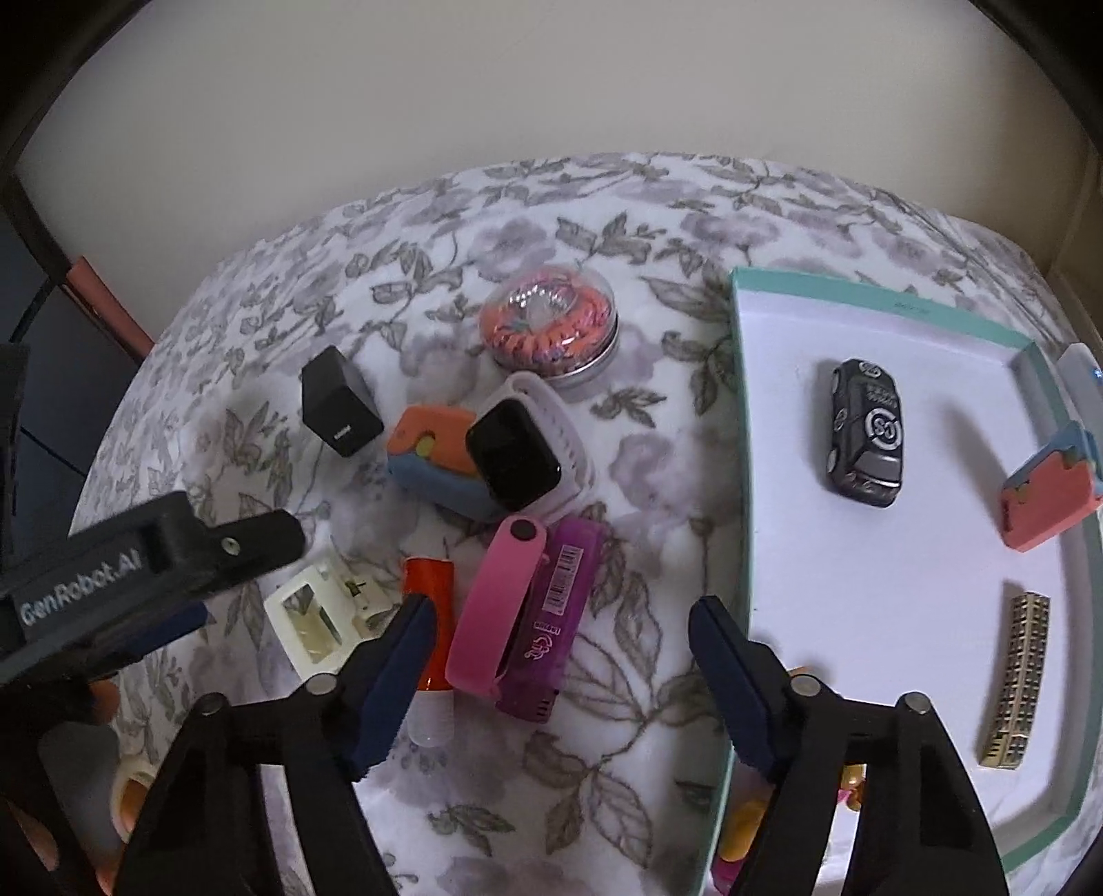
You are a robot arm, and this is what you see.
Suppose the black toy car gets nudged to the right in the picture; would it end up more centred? no
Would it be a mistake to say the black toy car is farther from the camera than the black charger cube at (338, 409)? yes
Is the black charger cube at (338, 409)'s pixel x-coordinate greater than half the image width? no
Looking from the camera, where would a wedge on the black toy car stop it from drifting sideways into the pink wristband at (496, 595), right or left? left
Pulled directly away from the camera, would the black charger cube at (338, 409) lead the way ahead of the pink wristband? yes
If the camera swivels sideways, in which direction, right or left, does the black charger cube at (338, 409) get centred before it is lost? left
